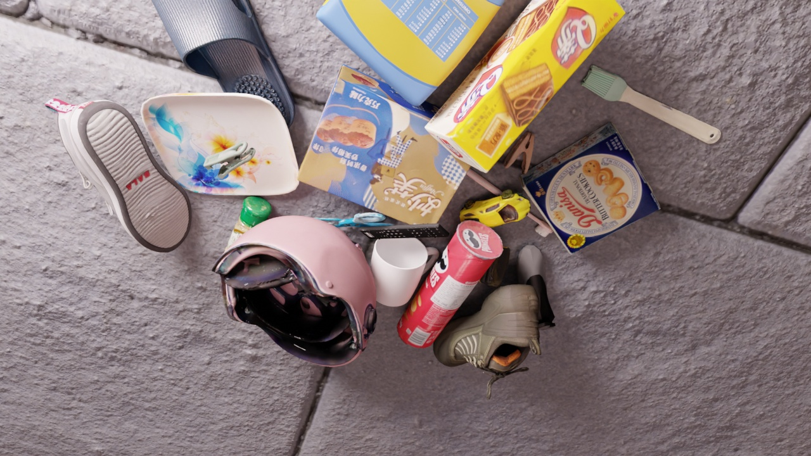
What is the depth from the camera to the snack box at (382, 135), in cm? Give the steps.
Edge pixels: (320, 117), (465, 176)
Physical span parallel to the image plane ≈ 21.1 cm
Span in pixels = √((465 - 320)² + (176 - 117)²) = 157 px
Focal length ≈ 580 px
Depth = focal length × physical span / span in pixels = 580 × 21.1 / 157 = 77.9 cm
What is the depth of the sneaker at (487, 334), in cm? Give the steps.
Edge pixels: (438, 361), (534, 289)
Physical span parallel to the image plane ≈ 18.8 cm
Span in pixels = √((534 - 438)² + (361 - 289)²) = 120 px
Depth = focal length × physical span / span in pixels = 580 × 18.8 / 120 = 90.9 cm
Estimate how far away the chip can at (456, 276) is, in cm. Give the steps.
Edge pixels: (490, 227), (403, 341)
Physical span parallel to the image plane ≈ 21.9 cm
Span in pixels = √((490 - 403)² + (341 - 227)²) = 143 px
Depth = focal length × physical span / span in pixels = 580 × 21.9 / 143 = 88.8 cm
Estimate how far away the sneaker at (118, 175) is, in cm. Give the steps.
Edge pixels: (57, 99), (166, 252)
Physical span parallel to the image plane ≈ 26.1 cm
Span in pixels = √((166 - 57)² + (252 - 99)²) = 188 px
Depth = focal length × physical span / span in pixels = 580 × 26.1 / 188 = 80.5 cm
